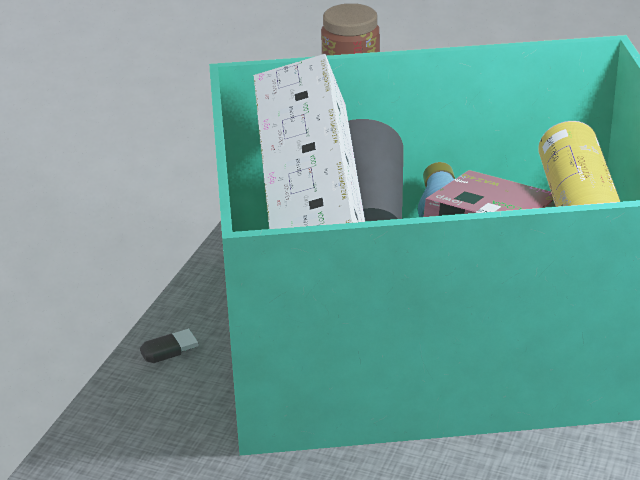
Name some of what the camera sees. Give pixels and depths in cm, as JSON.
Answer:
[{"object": "box", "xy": [306, 147], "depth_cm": 113.8}]

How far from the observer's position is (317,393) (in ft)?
3.676

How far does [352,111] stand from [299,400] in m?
0.322

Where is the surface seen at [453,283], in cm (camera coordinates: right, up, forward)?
(10.5, -3.4, 107.3)

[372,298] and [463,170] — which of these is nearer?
[372,298]

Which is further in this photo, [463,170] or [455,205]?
[463,170]

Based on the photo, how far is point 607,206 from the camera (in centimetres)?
105.1

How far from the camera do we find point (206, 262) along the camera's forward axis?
1392 mm

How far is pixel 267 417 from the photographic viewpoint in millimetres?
1129

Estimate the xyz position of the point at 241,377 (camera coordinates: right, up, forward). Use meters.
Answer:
(-0.064, -0.111, 1.103)

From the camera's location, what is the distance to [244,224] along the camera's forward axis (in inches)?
53.91

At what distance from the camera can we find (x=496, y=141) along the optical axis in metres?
1.346

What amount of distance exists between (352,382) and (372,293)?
9.0 centimetres

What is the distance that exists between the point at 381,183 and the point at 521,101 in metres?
0.208

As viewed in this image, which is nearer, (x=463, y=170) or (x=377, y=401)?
(x=377, y=401)

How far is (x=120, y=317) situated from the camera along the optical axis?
2623 mm

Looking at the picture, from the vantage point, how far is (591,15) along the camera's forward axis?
372.0 cm

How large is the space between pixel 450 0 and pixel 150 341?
2.728 meters
